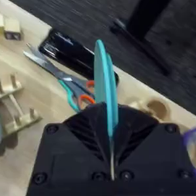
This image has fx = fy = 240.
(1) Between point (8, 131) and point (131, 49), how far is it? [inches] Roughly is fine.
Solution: 54 in
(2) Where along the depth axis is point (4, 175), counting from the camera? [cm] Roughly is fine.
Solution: Point (4, 175) sits about 41 cm away.
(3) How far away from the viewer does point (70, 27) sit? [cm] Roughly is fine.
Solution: Roughly 161 cm.
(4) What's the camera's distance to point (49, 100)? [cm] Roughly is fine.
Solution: Somewhere near 48 cm.
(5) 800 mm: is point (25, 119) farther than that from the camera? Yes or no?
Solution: No.
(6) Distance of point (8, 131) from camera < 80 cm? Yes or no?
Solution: Yes.
